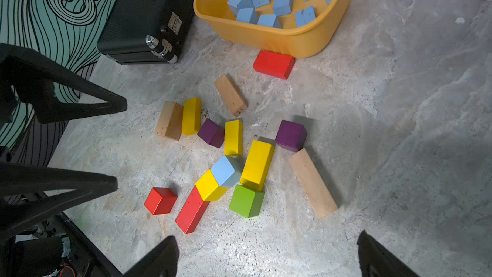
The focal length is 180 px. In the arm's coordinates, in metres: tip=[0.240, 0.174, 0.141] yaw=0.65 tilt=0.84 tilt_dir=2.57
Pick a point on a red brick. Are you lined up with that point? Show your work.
Red brick: pixel (274, 64)
Spot straight below the gripper: (306, 223)
Gap right in the picture ≈ -0.031 m
Gap up in the picture ≈ 0.210 m
Picture right, in the arm's axes = (cos(yaw), sin(yaw)) = (cos(0.65), sin(0.65)) = (0.796, 0.605)
Picture up, in the arm's axes = (-sin(yaw), cos(yaw)) = (-0.605, 0.796)
Move = gap right × picture right + gap up × picture up = -0.031 × (0.796, 0.605) + 0.210 × (-0.605, 0.796) = (-0.152, 0.148) m
Goal = tip + move = (0.240, 0.174) + (-0.152, 0.148) = (0.088, 0.322) m
Length of the move = √((-0.152)² + 0.148²) = 0.212 m
Lined up (within 0.02 m)? 0.212 ≥ 0.02, so no
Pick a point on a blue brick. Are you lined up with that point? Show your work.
Blue brick: pixel (240, 1)
Spot straight below the gripper: (306, 223)
Gap right in the picture ≈ -0.084 m
Gap up in the picture ≈ 0.332 m
Picture right, in the arm's axes = (cos(yaw), sin(yaw)) = (cos(0.65), sin(0.65)) = (0.796, 0.605)
Picture up, in the arm's axes = (-sin(yaw), cos(yaw)) = (-0.605, 0.796)
Move = gap right × picture right + gap up × picture up = -0.084 × (0.796, 0.605) + 0.332 × (-0.605, 0.796) = (-0.268, 0.213) m
Goal = tip + move = (0.240, 0.174) + (-0.268, 0.213) = (-0.028, 0.387) m
Length of the move = √((-0.268)² + 0.213²) = 0.342 m
Lined up (within 0.02 m)? 0.342 ≥ 0.02, so no
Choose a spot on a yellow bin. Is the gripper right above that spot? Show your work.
Yellow bin: pixel (299, 43)
Spot straight below the gripper: (306, 223)
Gap right in the picture ≈ 0.012 m, after correcting for the viewing angle (in raw pixels, the point is left of the landing spot)
Gap up in the picture ≈ 0.204 m
Picture right, in the arm's axes = (cos(yaw), sin(yaw)) = (cos(0.65), sin(0.65)) = (0.796, 0.605)
Picture up, in the arm's axes = (-sin(yaw), cos(yaw)) = (-0.605, 0.796)
Move = gap right × picture right + gap up × picture up = 0.012 × (0.796, 0.605) + 0.204 × (-0.605, 0.796) = (-0.114, 0.170) m
Goal = tip + move = (0.240, 0.174) + (-0.114, 0.170) = (0.126, 0.344) m
Length of the move = √((-0.114)² + 0.170²) = 0.205 m
Lined up (within 0.02 m)? 0.205 ≥ 0.02, so no
